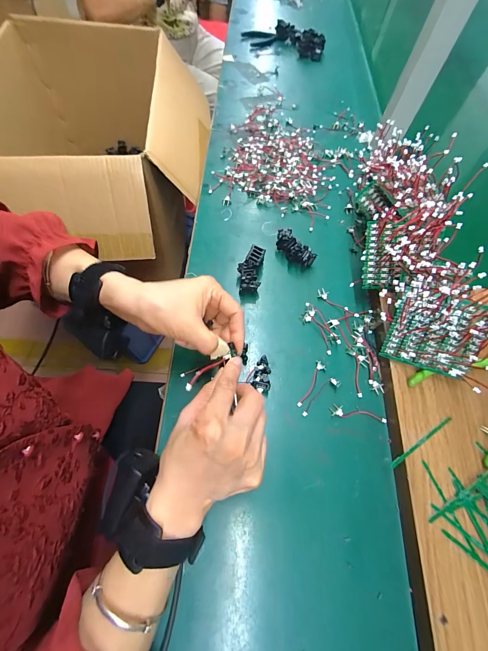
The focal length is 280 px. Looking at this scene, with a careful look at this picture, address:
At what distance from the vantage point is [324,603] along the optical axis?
0.836 ft

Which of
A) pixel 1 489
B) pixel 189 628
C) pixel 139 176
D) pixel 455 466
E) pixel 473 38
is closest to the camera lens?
pixel 1 489

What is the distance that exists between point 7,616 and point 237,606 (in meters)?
0.174

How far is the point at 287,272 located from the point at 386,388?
0.198m

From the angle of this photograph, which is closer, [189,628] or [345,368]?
[189,628]

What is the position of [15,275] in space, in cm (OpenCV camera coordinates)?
(-23.5, -5.2, 29.2)

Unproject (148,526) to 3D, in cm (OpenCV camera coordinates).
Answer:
(-7.4, 15.6, 22.1)

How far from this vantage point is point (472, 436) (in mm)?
296

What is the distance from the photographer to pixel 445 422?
300 millimetres

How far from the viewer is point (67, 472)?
0.868 feet

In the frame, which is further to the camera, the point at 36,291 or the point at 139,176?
the point at 139,176

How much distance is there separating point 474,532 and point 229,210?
481 mm

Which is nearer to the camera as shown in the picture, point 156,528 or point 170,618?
point 156,528

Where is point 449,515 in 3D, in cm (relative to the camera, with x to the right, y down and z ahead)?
(19.0, 17.6, 26.3)

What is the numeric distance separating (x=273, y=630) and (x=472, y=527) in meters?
0.200

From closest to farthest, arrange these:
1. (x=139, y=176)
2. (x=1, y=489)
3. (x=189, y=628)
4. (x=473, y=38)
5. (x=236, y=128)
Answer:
(x=1, y=489), (x=189, y=628), (x=139, y=176), (x=236, y=128), (x=473, y=38)

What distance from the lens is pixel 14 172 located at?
464 millimetres

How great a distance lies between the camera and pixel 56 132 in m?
0.897

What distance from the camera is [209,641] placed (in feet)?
0.793

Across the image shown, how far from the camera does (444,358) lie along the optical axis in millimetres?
304

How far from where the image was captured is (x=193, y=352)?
34.6 centimetres

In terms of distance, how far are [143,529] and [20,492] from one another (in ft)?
0.329

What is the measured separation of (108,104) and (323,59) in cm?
61.5
